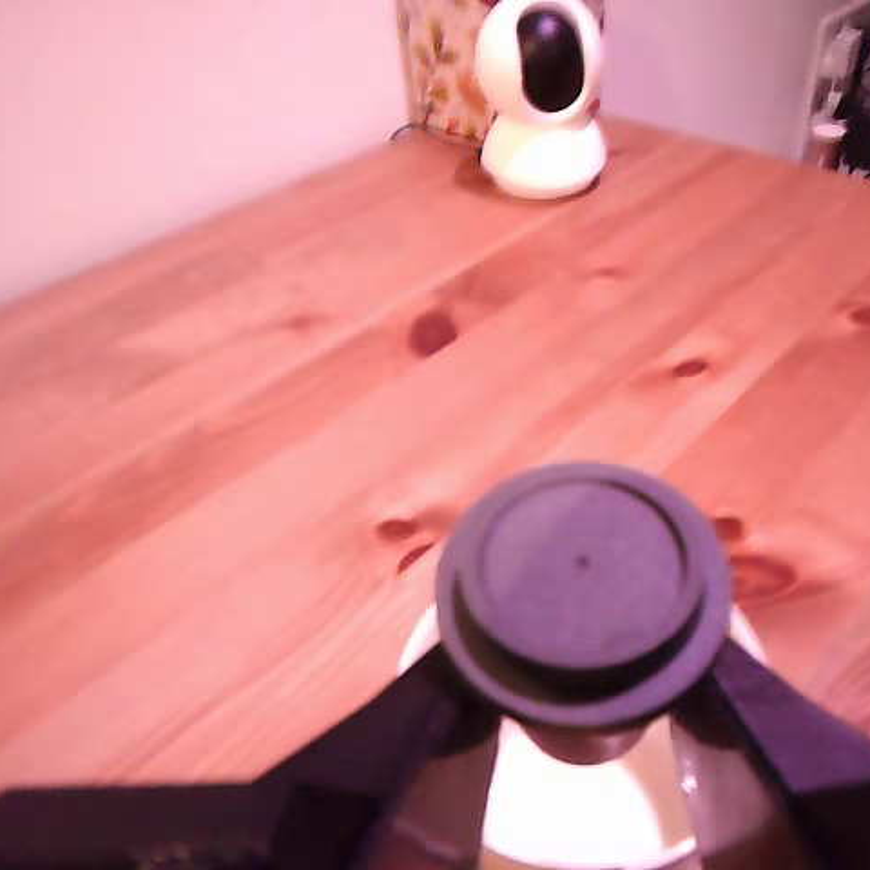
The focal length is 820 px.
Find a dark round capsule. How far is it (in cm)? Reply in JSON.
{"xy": [579, 591], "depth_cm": 9.3}
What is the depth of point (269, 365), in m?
0.417
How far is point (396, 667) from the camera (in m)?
0.278
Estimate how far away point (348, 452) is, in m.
0.363
